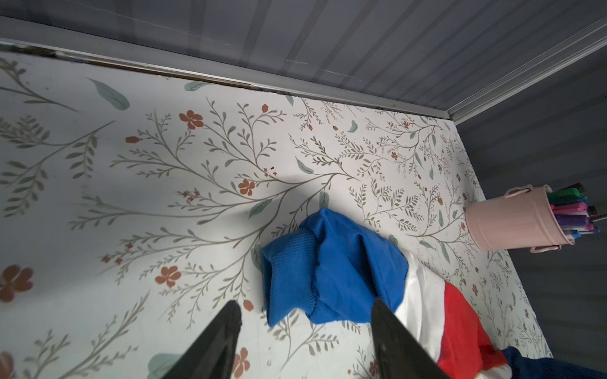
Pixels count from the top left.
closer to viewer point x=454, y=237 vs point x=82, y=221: Point x=82, y=221
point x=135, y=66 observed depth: 7.5 inches
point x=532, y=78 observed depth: 18.5 inches
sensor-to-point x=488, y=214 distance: 15.5 inches
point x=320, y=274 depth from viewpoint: 6.6 inches
